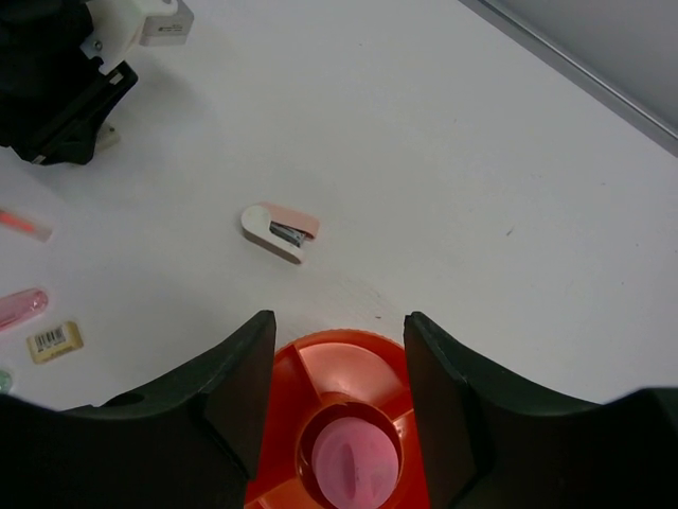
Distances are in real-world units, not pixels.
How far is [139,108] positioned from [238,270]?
0.626ft

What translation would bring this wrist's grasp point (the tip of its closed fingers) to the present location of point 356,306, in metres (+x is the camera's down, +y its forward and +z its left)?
(0.022, 0.232, -0.012)

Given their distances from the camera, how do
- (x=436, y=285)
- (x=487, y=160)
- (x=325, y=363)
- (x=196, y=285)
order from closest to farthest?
(x=325, y=363) < (x=196, y=285) < (x=436, y=285) < (x=487, y=160)

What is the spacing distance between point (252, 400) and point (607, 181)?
49.1cm

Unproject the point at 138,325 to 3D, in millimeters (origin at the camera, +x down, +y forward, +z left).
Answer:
(55, 348, 175)

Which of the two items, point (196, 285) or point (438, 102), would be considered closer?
point (196, 285)

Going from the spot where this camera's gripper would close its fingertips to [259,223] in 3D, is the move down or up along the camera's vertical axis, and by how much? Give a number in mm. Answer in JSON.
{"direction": "up", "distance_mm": 53}

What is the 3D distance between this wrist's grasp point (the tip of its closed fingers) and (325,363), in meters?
0.137

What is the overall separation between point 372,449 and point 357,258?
0.214 meters

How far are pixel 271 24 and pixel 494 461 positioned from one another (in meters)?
0.497

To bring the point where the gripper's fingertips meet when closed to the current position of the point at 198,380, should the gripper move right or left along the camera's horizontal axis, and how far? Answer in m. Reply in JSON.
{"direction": "left", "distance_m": 0.028}

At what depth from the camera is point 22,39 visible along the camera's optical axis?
0.764 ft

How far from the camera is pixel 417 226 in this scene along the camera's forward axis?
0.413 m

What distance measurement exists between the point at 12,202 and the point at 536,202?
50.1cm

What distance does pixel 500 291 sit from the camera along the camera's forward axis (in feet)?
1.336

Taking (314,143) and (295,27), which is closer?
(314,143)

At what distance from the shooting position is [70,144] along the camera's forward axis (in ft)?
1.085

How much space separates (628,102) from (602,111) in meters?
0.064

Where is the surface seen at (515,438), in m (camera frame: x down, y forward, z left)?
(0.023, 0.054, -0.022)

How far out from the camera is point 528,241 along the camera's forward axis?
42.7 cm

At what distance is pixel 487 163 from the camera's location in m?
0.446

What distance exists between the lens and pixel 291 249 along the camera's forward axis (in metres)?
0.366

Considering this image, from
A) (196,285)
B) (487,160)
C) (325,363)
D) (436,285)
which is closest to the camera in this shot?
(325,363)

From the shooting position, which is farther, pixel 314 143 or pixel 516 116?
pixel 516 116

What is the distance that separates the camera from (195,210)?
383 mm

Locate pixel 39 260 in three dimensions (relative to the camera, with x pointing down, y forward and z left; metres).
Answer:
(0.001, 0.350, 0.261)

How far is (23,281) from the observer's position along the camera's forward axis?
34.4 centimetres
